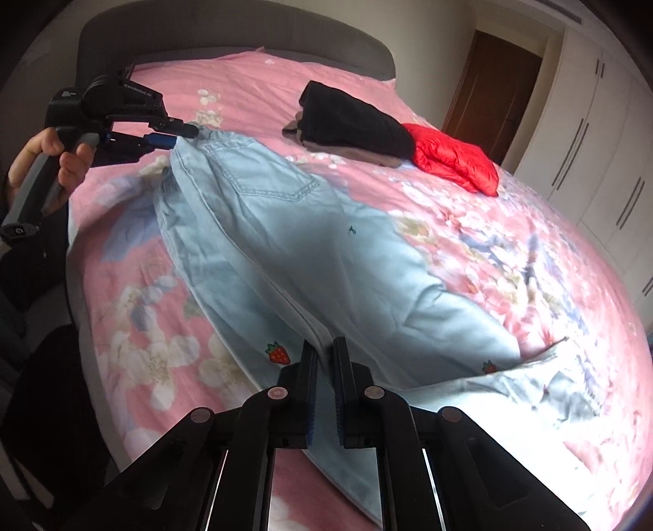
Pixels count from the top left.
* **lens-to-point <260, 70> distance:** 519 millimetres
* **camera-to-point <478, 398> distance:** 120 millimetres
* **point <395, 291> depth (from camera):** 196 millimetres
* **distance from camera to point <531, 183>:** 1548 millimetres
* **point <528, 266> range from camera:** 318 millimetres
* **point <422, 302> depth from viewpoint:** 190 millimetres
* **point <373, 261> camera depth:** 211 millimetres
